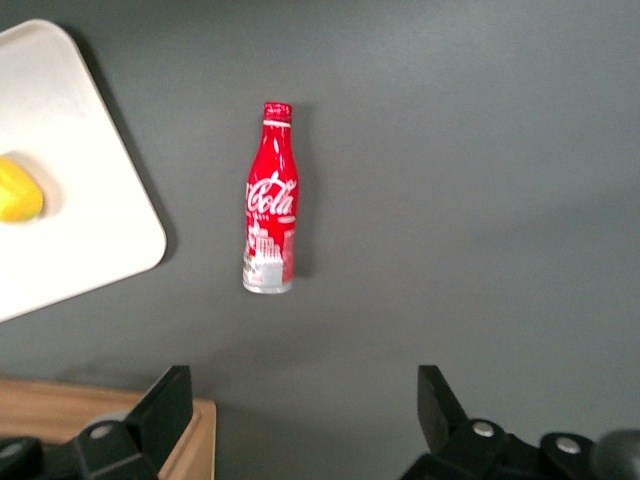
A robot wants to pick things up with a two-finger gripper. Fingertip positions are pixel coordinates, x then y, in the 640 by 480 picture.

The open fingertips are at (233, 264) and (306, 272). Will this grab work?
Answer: No

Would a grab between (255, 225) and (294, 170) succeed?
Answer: No

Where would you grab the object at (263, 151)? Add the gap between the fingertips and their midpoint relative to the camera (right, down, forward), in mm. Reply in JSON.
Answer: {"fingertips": [[240, 195], [309, 202]], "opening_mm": 71, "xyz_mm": [-51, -43, 396]}

